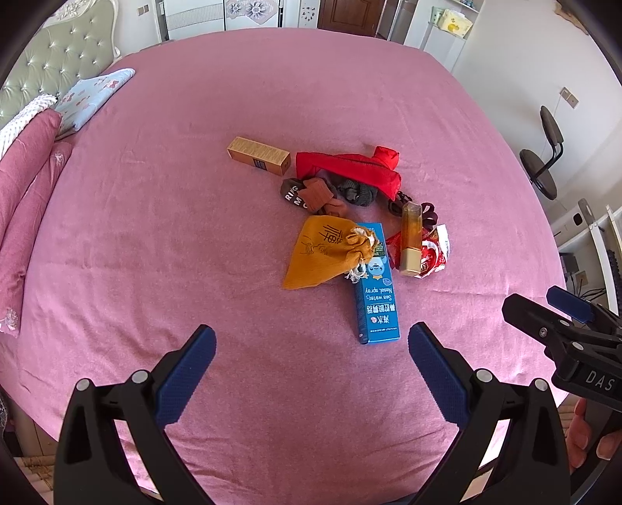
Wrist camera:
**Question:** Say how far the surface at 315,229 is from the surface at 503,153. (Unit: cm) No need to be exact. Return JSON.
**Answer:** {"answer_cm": 79}

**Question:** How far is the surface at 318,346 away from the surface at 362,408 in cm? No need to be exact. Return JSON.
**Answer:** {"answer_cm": 11}

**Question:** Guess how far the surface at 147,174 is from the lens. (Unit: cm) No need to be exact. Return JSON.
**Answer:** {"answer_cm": 41}

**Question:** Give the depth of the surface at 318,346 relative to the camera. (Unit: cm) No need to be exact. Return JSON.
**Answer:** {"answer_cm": 32}

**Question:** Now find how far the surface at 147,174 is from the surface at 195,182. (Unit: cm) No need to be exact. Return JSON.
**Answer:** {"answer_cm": 14}

